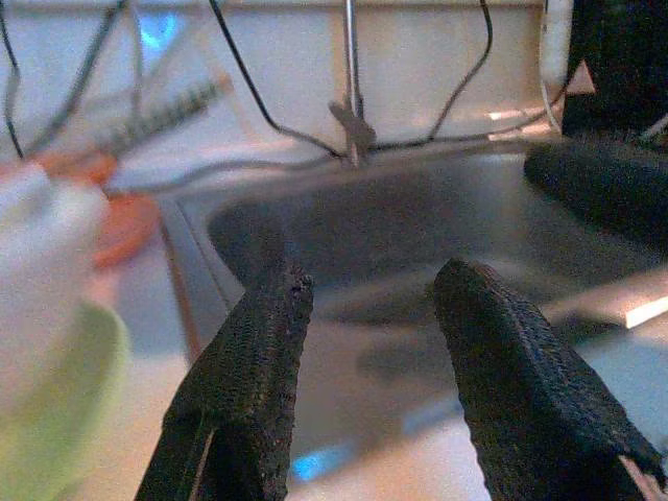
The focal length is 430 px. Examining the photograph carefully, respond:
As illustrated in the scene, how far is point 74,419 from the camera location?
13.0 centimetres

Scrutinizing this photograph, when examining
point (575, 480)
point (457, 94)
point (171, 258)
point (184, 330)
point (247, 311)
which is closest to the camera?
point (575, 480)

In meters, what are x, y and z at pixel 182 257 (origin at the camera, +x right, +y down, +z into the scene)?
(-0.108, 0.004, 0.294)

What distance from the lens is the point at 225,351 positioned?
69mm

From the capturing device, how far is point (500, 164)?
0.582m

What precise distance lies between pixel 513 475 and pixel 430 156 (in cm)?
56.1

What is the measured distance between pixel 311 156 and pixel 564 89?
0.394 meters

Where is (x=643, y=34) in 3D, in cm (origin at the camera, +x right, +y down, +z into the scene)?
(37.1, -26.3, 50.7)

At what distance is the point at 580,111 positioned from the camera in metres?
0.599

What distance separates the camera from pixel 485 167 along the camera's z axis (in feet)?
1.915

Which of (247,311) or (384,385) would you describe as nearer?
(247,311)

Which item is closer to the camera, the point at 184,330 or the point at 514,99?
the point at 184,330

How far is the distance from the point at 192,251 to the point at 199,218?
9.7 centimetres

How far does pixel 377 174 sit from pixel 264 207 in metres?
0.156

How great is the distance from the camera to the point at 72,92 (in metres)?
0.430

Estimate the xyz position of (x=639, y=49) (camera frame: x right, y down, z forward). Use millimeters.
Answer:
(372, -249, 515)

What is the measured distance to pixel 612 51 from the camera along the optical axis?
54.1cm

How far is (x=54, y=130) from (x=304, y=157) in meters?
0.280

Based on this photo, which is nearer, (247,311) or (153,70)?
(247,311)

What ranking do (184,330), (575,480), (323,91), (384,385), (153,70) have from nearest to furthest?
(575,480), (384,385), (184,330), (153,70), (323,91)

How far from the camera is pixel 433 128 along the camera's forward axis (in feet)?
2.198

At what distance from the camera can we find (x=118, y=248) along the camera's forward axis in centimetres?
29.8

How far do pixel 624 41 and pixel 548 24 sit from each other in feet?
0.372
